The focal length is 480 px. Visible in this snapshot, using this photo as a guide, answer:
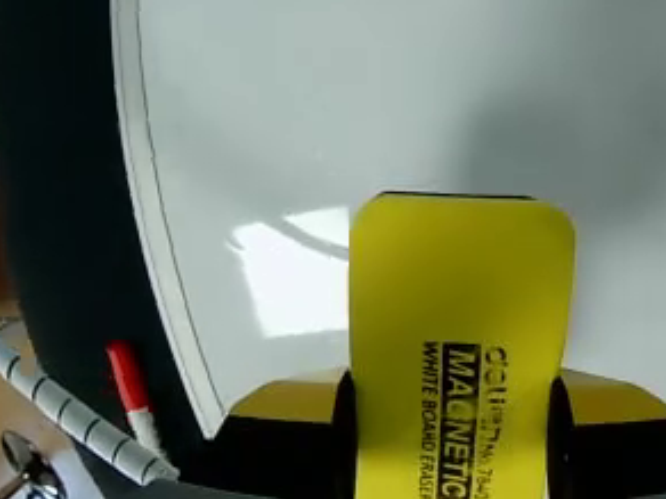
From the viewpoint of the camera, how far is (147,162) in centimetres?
21.3

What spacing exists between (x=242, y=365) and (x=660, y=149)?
0.210 metres

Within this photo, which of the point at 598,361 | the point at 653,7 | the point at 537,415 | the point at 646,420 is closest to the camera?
the point at 646,420

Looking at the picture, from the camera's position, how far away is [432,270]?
9.5 centimetres

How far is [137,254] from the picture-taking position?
8.98 inches

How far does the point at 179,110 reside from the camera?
8.00 inches

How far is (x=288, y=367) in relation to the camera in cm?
22.0

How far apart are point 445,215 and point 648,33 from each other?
0.140 meters

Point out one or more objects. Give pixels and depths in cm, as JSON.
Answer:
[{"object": "eraser", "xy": [461, 340], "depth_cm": 9.5}]

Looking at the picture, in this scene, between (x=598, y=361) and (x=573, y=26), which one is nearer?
(x=573, y=26)

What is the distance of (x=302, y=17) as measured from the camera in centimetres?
18.1

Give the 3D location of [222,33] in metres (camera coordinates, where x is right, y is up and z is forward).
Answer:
(-0.052, 0.090, 0.190)

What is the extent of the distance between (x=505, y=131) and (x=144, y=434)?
0.816 ft

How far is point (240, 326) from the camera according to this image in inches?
8.68

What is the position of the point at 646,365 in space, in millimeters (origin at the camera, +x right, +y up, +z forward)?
(137, -59, 181)

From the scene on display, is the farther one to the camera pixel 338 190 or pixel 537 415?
pixel 338 190

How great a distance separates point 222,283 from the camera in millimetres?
217

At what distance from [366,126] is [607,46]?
0.103 m
